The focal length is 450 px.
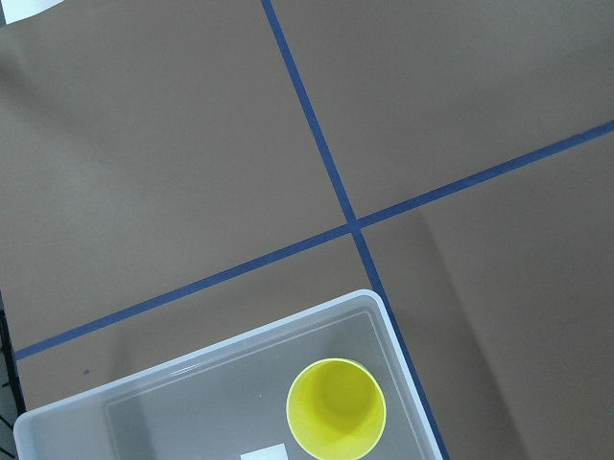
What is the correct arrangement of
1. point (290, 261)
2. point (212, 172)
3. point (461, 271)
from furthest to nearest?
1. point (212, 172)
2. point (290, 261)
3. point (461, 271)

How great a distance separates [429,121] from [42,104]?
1.467 ft

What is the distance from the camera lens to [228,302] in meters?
0.46

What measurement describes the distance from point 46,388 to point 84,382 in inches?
1.78

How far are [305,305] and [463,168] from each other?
206 mm

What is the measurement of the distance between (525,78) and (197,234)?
36.8cm

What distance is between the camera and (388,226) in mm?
441

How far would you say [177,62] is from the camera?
50.9 centimetres

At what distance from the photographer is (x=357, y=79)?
471 mm

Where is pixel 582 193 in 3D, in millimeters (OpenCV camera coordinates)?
(257, -37, 416)

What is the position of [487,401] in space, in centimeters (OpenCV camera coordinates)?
(16.2, 15.2, 40.1)

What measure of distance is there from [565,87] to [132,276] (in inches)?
18.85

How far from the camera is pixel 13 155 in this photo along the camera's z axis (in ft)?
1.72

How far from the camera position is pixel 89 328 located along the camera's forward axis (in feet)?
1.56

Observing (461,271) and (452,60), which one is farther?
(452,60)

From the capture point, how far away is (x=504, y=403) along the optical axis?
0.40 m

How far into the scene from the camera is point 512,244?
41.9 centimetres

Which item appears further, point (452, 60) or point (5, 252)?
point (5, 252)

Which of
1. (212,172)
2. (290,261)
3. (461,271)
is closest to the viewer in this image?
(461,271)

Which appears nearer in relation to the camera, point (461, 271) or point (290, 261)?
point (461, 271)

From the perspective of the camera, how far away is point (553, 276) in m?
0.41

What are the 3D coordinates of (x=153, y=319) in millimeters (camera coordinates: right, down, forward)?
(-161, 91, 465)

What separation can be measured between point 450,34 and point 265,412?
425 millimetres
